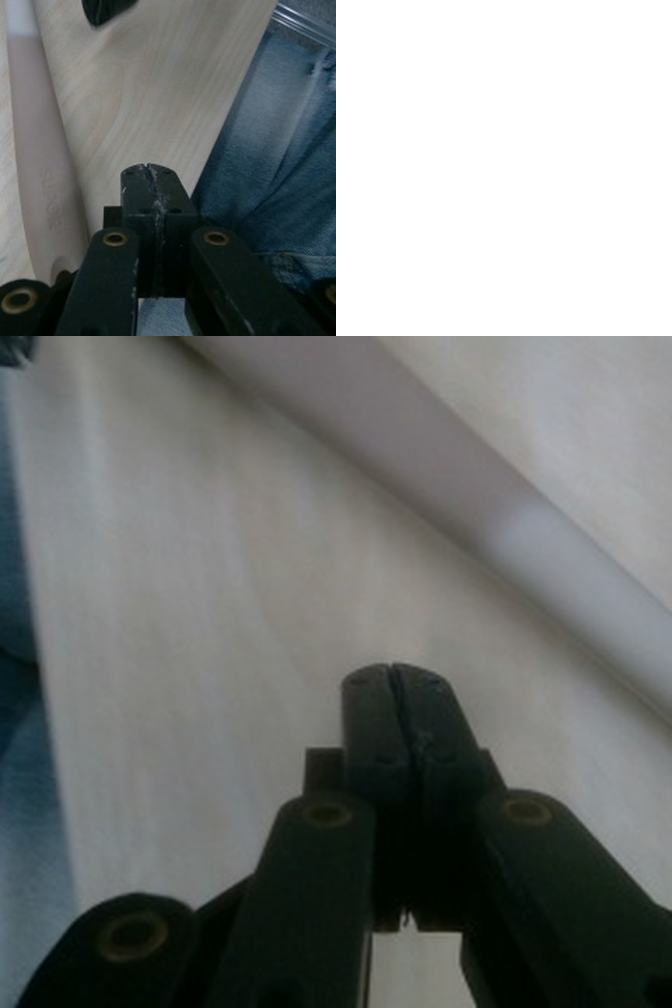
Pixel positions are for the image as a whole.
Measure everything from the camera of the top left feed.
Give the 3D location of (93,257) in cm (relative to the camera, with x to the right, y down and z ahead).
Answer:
(-1.6, 1.9, 6.3)

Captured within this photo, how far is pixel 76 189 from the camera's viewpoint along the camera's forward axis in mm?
133

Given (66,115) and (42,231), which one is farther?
(66,115)

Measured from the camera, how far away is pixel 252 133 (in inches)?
10.00

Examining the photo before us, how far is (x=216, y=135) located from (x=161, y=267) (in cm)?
10.0

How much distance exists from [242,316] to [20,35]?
161 millimetres

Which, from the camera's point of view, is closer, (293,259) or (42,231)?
(42,231)

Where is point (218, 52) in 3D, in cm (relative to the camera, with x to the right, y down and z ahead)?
(2.9, -6.8, 18.4)

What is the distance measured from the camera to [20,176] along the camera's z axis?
127 millimetres

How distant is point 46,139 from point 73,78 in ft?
0.121

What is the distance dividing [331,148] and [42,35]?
0.230 m

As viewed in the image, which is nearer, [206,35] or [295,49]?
[206,35]

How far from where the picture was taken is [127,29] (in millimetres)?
169

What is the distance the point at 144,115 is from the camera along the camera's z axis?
6.17 inches

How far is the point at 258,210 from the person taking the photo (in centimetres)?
26.8

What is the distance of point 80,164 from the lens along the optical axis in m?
0.139

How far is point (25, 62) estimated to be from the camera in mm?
143
